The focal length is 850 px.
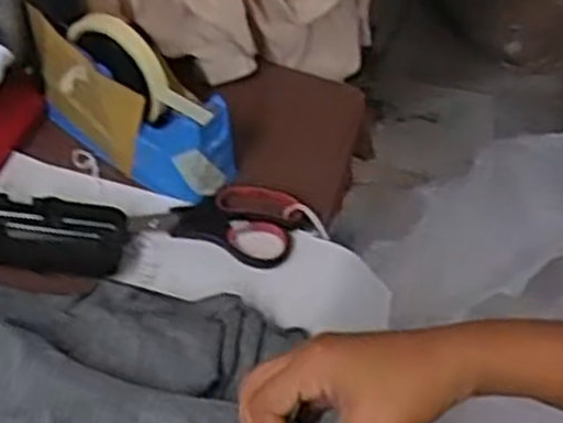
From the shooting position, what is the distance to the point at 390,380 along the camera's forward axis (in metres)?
0.44

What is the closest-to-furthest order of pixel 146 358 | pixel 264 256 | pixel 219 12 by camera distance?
pixel 146 358 → pixel 264 256 → pixel 219 12

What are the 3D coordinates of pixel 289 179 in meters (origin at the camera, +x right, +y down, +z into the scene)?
(0.006, -0.026, 0.677)

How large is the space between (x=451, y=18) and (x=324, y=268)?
4.308 feet

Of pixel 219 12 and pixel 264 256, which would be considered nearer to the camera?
pixel 264 256

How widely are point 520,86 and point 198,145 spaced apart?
4.614 ft

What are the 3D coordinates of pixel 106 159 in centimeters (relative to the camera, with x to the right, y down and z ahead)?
(-13.6, -4.0, 65.4)

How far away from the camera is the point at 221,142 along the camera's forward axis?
2.005ft

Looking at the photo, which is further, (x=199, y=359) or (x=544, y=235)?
(x=544, y=235)

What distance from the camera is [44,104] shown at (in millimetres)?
659

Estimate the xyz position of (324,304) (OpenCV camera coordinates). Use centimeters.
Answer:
(3.1, 6.6, 60.6)

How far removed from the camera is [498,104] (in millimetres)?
1853

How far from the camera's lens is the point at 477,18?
1.81 metres

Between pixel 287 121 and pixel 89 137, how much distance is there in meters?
0.16

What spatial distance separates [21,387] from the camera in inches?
18.57

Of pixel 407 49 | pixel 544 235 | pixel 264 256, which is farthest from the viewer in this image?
pixel 407 49

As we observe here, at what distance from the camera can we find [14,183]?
62.6 centimetres

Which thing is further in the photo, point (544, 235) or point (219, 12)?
point (544, 235)

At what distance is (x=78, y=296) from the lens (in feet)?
1.81

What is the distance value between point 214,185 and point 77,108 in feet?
0.40

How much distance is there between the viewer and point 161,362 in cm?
51.3

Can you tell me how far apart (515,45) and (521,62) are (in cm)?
4.2

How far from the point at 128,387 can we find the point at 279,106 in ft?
1.00
